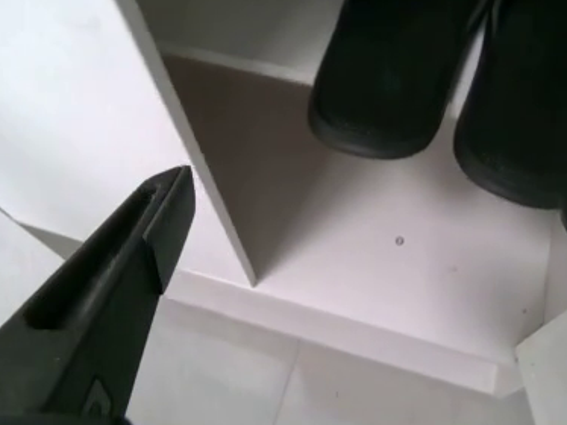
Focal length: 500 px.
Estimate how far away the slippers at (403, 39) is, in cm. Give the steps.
Actual span ≈ 6.5 cm
Edge pixels: (336, 22), (465, 56)
Span in pixels = √((465 - 336)² + (56 - 22)²) = 133 px
Distance = focal length × actual span / span in pixels = 500 × 6.5 / 133 = 24.4 cm
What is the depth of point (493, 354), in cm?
38.1
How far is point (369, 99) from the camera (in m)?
0.226
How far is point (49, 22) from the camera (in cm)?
17.9
